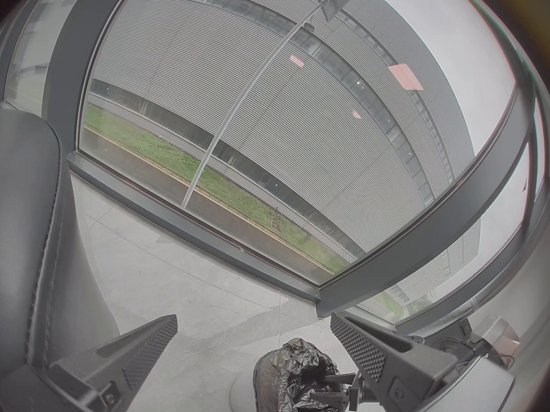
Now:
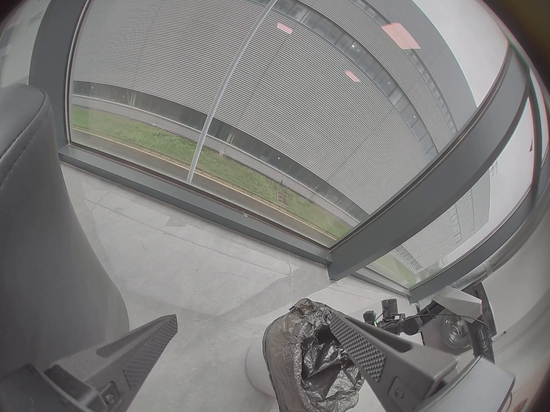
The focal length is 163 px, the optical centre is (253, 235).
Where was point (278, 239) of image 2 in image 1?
[271, 275]
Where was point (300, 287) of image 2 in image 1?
[288, 323]
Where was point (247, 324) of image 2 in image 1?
[235, 359]
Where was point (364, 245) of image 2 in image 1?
[353, 286]
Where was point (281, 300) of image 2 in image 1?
[269, 336]
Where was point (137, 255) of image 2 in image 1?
[133, 282]
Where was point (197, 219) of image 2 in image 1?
[195, 249]
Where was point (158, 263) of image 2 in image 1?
[153, 292]
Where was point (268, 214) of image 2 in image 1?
[263, 250]
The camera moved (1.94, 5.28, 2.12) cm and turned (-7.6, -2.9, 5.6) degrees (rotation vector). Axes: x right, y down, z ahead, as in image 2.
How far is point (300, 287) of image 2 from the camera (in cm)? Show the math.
Same point in image 1: (288, 323)
Lens distortion: too large to triangulate
Estimated depth ≈ 62.7 cm
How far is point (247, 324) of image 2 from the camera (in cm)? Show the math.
Same point in image 1: (235, 359)
Lens distortion: too large to triangulate
Estimated depth ≈ 44.7 cm
